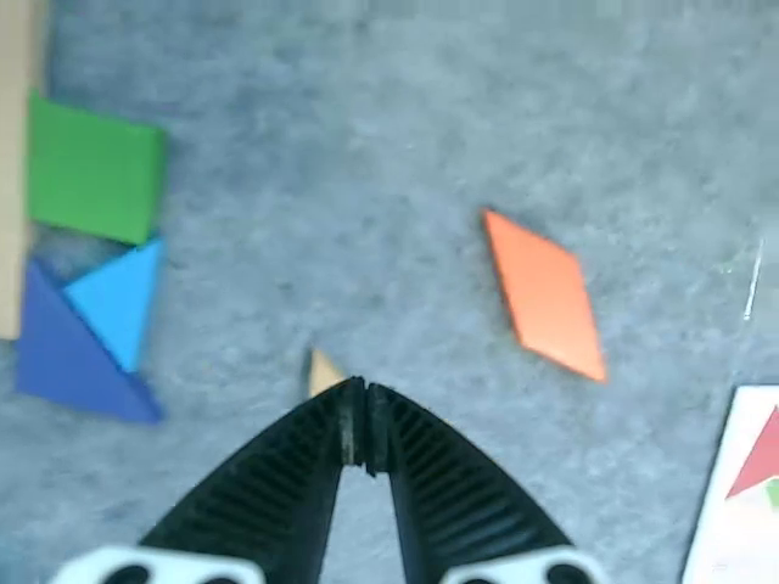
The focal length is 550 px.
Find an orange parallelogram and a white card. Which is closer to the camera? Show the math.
Orange parallelogram: at (544, 293), depth ≈ 18.0 cm
White card: at (737, 499), depth ≈ 21.8 cm
Compare the depths: 18.0 < 21.8
Closer to the camera: orange parallelogram
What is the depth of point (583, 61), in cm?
16.9
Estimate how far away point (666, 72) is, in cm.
17.2
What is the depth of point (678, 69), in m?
0.17
